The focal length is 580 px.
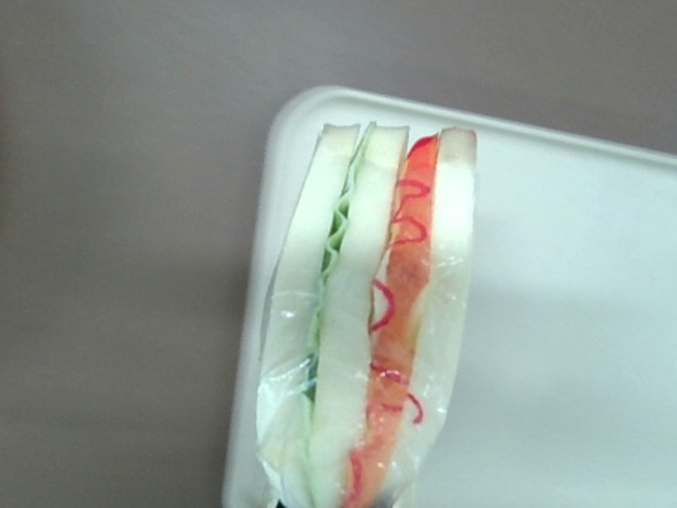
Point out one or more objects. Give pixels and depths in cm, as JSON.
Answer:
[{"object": "sandwich", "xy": [369, 340], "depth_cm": 12.5}]

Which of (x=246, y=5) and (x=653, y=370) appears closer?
(x=246, y=5)

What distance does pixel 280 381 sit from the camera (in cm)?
12.9

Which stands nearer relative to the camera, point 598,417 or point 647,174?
point 647,174

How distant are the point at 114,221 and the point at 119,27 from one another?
0.10 m

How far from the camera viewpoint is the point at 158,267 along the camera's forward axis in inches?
12.77

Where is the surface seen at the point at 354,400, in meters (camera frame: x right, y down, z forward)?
(0.003, 0.031, 0.120)

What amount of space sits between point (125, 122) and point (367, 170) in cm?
20.7

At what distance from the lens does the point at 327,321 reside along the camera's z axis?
128mm

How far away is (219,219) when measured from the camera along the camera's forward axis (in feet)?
1.05

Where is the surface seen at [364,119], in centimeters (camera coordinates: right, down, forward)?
(1.4, -7.0, 31.1)

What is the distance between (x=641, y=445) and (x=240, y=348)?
255 millimetres

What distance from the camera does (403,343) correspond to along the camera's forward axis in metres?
0.12

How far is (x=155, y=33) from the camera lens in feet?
1.01

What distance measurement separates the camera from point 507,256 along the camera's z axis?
325mm

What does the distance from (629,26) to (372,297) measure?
267 millimetres

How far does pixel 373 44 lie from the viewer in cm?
30.9

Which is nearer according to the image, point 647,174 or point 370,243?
point 370,243
